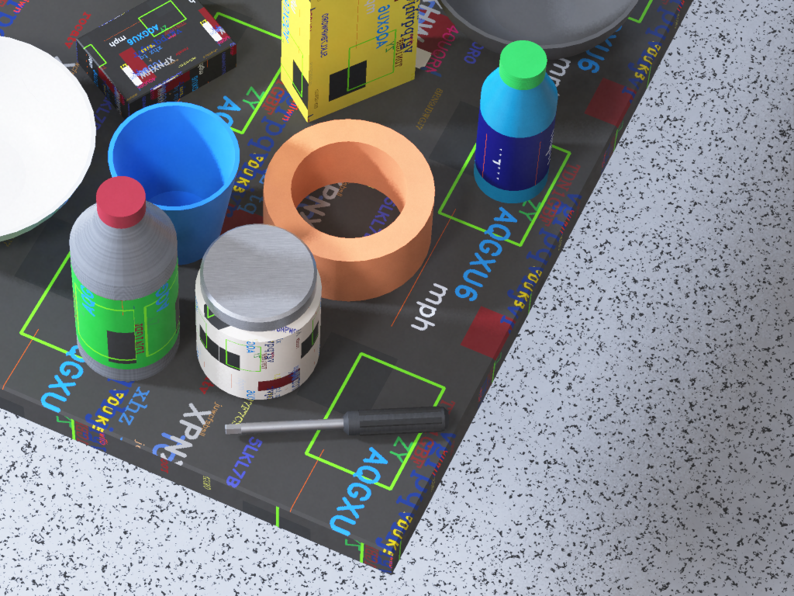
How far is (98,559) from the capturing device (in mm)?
3035

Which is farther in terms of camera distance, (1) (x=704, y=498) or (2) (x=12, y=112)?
(1) (x=704, y=498)

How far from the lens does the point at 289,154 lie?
2.320 meters

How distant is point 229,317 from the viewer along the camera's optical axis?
2.199m

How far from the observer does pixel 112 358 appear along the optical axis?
7.408 feet

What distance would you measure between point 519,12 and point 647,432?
29.93 inches

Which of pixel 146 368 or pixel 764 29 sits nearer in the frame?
pixel 146 368

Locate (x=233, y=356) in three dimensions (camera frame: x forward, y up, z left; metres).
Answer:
(2.230, -0.037, 0.103)

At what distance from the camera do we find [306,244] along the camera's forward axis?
89.90 inches

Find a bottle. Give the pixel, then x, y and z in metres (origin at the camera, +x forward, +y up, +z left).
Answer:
(125,283), at (2.183, 0.009, 0.167)

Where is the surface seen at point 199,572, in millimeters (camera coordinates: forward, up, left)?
(3032, -234, 169)

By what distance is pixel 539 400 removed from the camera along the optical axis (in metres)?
3.135

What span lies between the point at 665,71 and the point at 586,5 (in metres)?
0.893

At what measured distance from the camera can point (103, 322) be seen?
222.4 centimetres

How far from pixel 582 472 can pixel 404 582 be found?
19.1 centimetres

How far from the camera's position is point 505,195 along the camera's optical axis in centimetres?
235.6

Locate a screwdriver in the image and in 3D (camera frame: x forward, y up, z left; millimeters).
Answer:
(360, 422), at (2252, -79, 23)

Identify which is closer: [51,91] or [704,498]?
[51,91]

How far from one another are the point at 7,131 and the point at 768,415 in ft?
3.236
